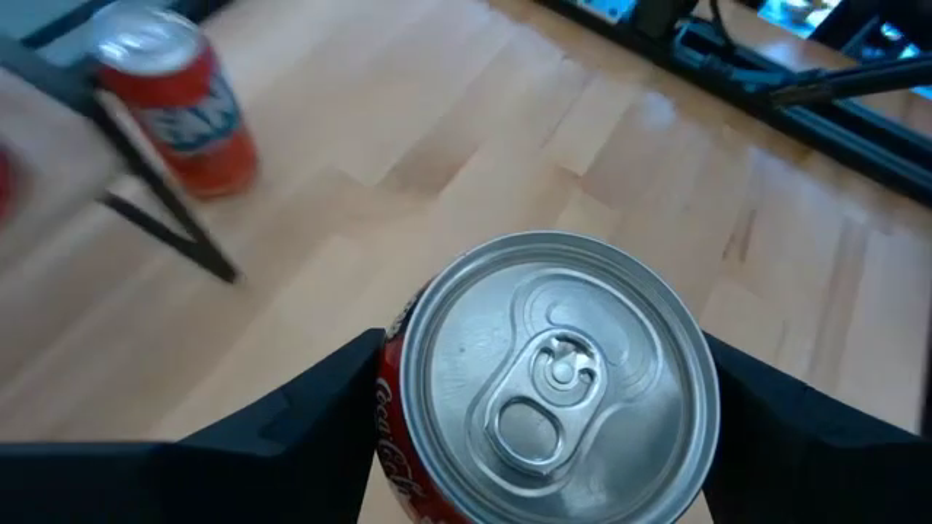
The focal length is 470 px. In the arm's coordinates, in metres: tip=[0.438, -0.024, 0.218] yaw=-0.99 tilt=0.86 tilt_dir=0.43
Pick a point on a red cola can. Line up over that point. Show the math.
Red cola can: at (554, 382)
Going straight down, the gripper lands at: (513, 349)
Offset right in the image ≈ 0.000 m
Offset up in the image ≈ -0.014 m
Image right, in the arm's axes = (cos(yaw), sin(yaw)) = (cos(-0.99), sin(-0.99)) = (0.549, -0.836)
Image up, in the arm's axes = (-sin(yaw), cos(yaw)) = (0.836, 0.549)
Move = offset right × image right + offset up × image up = 0.000 × (0.549, -0.836) + (-0.014) × (0.836, 0.549) = (-0.012, -0.008) m
Goal = tip + move = (0.438, -0.024) + (-0.012, -0.008) = (0.426, -0.032) m
Distance to move = √((-0.012)² + (-0.008)²) = 0.014 m
Lined up to begin with (within 0.02 m)? 0.014 < 0.02, so yes
